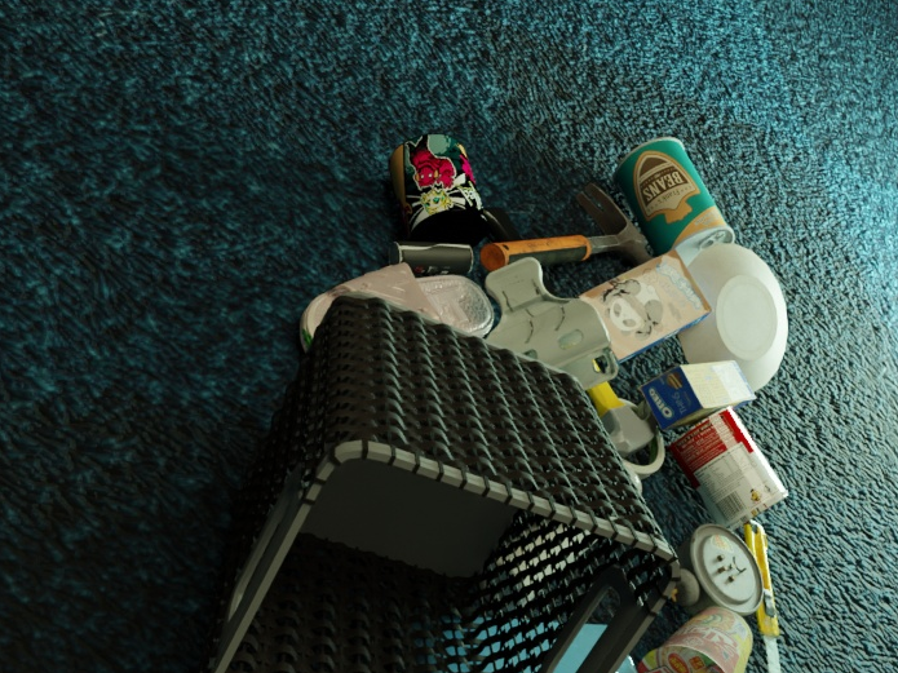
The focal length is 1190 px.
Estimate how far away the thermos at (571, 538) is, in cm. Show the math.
Opposite edges: (457, 540), (661, 540)
Physical size across the view ≈ 19.5 cm
Apparent size = 661 - 457 = 204 px
Depth = focal length · physical size / apparent size = 1190 · 19.5 / 204 = 113.8 cm
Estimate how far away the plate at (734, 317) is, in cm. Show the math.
Opposite edges: (752, 251), (752, 390)
Physical size across the view ≈ 17.0 cm
Apparent size = 390 - 251 = 139 px
Depth = focal length · physical size / apparent size = 1190 · 17.0 / 139 = 145.5 cm
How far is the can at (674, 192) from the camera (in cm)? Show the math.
Opposite edges: (635, 148), (696, 257)
Physical size across the view ≈ 15.6 cm
Apparent size = √((696 - 635)² + (257 - 148)²) = 125 px
Depth = focal length · physical size / apparent size = 1190 · 15.6 / 125 = 148.5 cm
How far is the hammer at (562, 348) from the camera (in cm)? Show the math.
Opposite edges: (508, 263), (639, 473)
Physical size across the view ≈ 26.8 cm
Apparent size = √((639 - 508)² + (473 - 263)²) = 248 px
Depth = focal length · physical size / apparent size = 1190 · 26.8 / 248 = 128.6 cm
